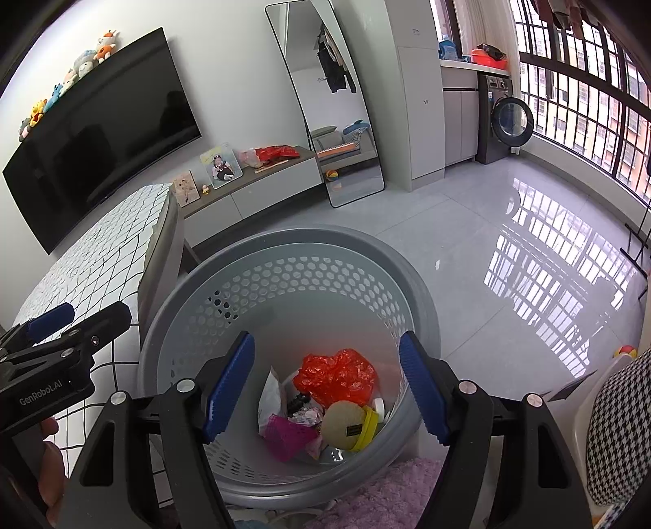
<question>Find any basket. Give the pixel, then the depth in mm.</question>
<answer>x=285, y=244, 278 millimeters</answer>
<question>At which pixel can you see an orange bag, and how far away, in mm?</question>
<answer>x=336, y=377, 331 millimeters</answer>
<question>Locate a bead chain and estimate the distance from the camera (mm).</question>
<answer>no bead chain in this image</answer>
